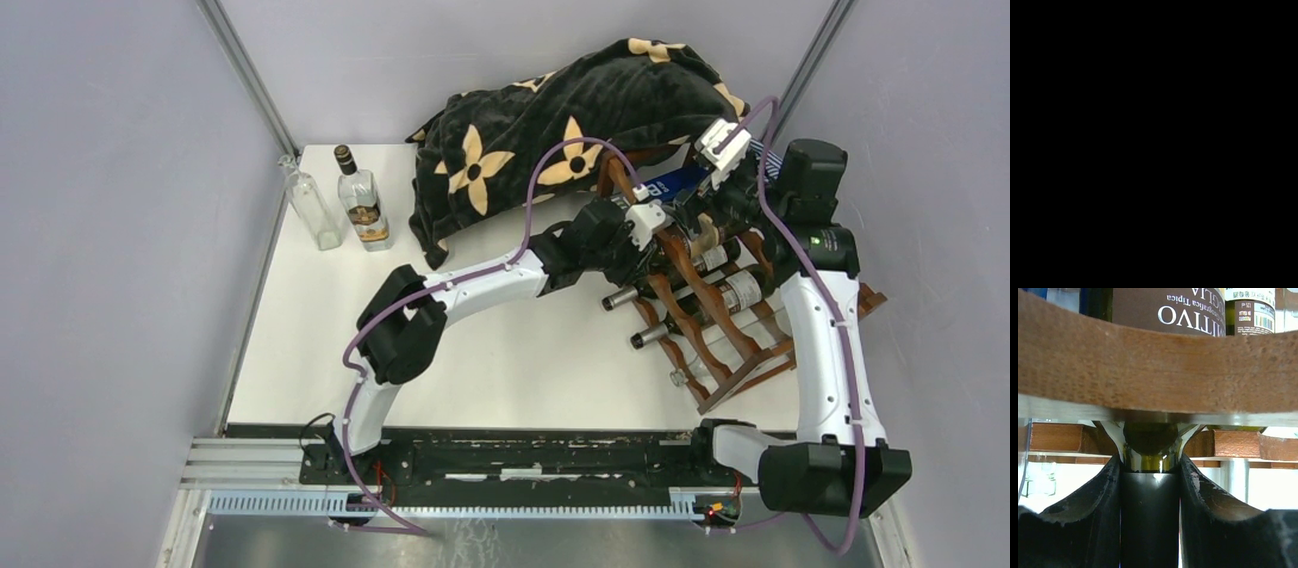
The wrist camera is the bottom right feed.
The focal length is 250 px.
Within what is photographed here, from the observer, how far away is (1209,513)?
6.4cm

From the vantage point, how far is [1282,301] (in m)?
0.317

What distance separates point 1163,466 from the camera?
114 millimetres

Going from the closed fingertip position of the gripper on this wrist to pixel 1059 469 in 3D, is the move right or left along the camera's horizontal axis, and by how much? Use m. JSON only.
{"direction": "left", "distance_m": 0.103}

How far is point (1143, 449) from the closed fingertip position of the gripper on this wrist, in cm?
3.9

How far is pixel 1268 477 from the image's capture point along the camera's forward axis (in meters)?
0.294

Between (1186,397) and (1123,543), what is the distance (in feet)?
0.273

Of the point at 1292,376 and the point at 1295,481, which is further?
the point at 1295,481

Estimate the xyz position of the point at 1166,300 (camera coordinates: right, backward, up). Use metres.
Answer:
(0.003, -0.100, 0.051)

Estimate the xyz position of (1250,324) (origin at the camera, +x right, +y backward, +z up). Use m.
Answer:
(0.084, -0.231, 0.095)

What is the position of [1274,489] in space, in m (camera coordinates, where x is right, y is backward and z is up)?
(0.135, -0.293, -0.071)

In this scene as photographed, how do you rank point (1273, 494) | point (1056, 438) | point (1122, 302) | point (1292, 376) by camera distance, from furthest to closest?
point (1273, 494), point (1056, 438), point (1122, 302), point (1292, 376)

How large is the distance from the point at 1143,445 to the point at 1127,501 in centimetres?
2.6

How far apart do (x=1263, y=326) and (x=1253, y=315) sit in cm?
1.4

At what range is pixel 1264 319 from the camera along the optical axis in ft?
0.774

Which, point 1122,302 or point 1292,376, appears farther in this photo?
point 1122,302

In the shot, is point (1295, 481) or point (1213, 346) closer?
point (1213, 346)

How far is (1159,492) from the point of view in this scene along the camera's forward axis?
0.110 meters

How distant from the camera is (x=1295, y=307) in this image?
316 millimetres

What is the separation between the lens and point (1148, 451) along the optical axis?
112 mm

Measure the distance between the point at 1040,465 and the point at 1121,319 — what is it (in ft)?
0.705

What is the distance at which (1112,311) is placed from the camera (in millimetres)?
101

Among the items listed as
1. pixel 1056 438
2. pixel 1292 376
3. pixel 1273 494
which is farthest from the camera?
pixel 1273 494

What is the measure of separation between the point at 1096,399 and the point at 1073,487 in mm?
241

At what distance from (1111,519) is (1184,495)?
3.4cm

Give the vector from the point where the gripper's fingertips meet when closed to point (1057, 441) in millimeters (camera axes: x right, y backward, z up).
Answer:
(-59, -7, 11)

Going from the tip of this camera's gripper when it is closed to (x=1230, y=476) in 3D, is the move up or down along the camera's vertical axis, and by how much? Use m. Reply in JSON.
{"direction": "down", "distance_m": 0.030}
